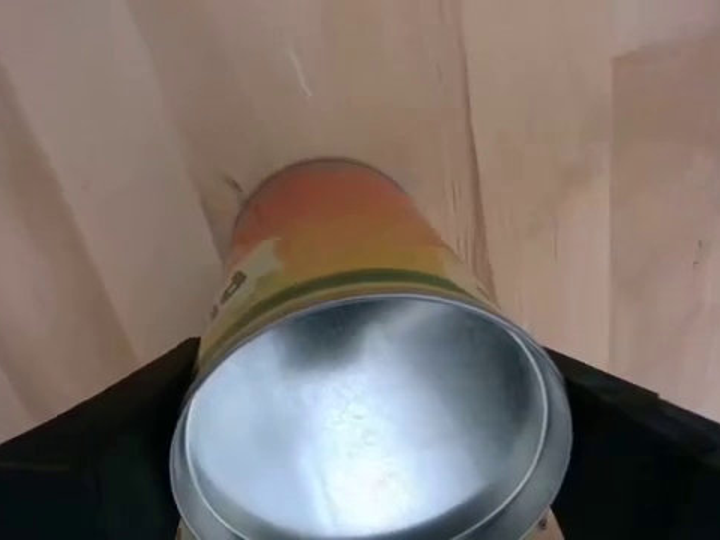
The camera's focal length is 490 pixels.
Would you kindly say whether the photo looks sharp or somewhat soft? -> Somewhat soft and blurry.
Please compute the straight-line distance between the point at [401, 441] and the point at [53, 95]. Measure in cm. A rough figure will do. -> 14
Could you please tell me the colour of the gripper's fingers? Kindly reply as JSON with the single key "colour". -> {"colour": "black"}
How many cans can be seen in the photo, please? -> Just one can.
